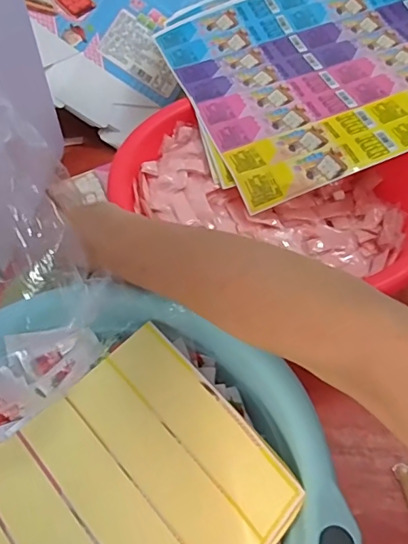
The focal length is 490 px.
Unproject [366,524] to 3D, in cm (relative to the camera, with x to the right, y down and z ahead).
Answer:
(12.5, 19.2, 38.8)

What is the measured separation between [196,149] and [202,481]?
1.103 feet

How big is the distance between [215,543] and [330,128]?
0.406m

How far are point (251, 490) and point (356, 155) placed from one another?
339mm

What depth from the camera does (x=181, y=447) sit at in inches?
14.20

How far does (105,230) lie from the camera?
0.369m

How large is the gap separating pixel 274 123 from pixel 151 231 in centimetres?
26.2

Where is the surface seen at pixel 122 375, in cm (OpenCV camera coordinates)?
(-6.3, 7.9, 38.9)

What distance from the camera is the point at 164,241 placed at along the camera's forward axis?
336 millimetres

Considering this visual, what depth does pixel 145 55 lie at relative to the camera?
2.251 feet

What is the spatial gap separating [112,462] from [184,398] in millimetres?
67

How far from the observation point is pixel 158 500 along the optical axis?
0.347 metres

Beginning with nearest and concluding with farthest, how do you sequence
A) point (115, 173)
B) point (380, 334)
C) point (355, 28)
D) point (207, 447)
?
point (380, 334) < point (207, 447) < point (115, 173) < point (355, 28)

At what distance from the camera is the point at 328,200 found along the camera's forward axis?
54.9cm

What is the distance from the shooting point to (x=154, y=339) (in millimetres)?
396

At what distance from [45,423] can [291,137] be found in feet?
1.203

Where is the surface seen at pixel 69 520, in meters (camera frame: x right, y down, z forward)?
(-0.088, 0.161, 0.333)

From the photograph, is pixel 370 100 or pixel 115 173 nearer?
pixel 115 173

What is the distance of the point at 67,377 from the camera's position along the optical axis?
1.281 ft

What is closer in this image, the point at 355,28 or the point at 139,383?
the point at 139,383

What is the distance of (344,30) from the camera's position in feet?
2.006

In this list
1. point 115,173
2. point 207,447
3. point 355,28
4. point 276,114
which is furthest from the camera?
point 355,28

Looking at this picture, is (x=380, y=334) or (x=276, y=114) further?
(x=276, y=114)
